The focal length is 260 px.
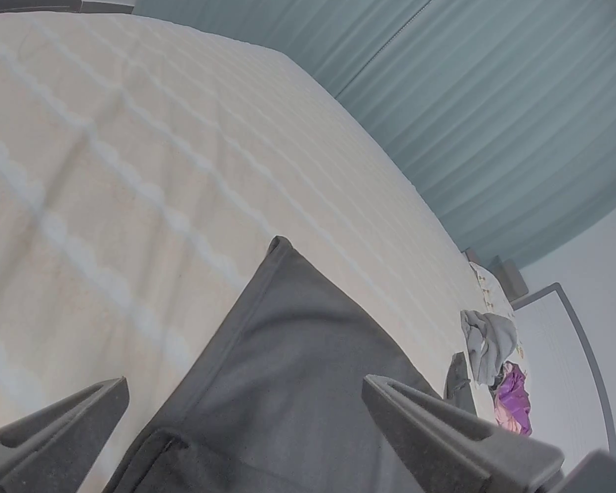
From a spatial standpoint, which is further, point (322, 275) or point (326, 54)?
point (326, 54)

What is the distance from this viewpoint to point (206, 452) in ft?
0.368

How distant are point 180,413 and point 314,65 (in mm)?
1666

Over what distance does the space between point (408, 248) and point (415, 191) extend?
78.5 cm

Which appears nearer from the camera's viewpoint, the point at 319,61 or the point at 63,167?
the point at 63,167

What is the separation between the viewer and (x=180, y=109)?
263 mm

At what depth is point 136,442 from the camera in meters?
0.092

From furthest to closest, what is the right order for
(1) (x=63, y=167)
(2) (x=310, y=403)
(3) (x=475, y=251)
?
(3) (x=475, y=251)
(2) (x=310, y=403)
(1) (x=63, y=167)

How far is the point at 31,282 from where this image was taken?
0.088 m

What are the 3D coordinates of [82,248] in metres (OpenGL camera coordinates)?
(-0.136, 0.000, -0.119)

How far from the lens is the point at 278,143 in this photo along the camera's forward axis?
390 mm

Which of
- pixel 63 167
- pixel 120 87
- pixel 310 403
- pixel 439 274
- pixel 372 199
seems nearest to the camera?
pixel 63 167

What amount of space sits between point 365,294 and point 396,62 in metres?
1.452

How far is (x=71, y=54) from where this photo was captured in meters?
0.179

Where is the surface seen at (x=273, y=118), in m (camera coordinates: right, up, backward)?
(-0.054, 0.234, -0.442)

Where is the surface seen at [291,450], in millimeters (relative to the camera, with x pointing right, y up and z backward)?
(-5, -143, -152)

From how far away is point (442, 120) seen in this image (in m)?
1.354

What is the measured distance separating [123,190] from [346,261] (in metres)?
0.269

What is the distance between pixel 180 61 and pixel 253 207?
1.037ft

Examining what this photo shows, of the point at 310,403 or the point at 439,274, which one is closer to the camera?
the point at 310,403

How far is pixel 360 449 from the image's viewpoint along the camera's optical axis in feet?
0.648

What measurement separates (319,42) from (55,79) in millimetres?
1509

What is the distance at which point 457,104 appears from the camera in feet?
4.219
